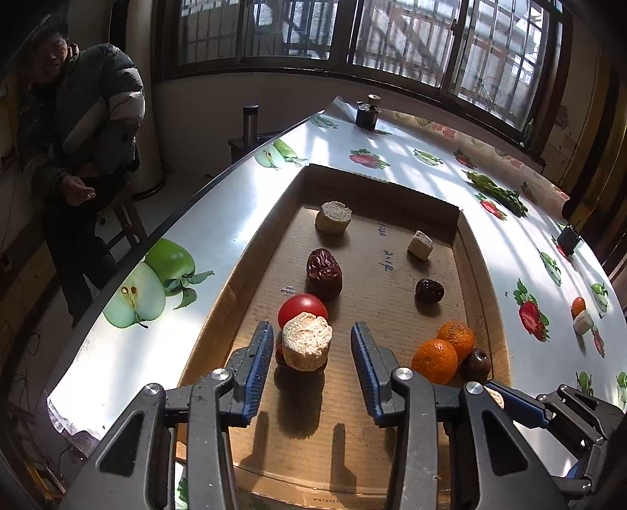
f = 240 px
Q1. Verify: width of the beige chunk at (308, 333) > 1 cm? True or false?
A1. true

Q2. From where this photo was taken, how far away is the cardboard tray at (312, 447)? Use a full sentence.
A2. Looking through the camera, the cardboard tray at (312, 447) is about 11.5 cm away.

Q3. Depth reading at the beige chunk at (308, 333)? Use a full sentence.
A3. The camera sees the beige chunk at (308, 333) at a depth of 12.6 cm.

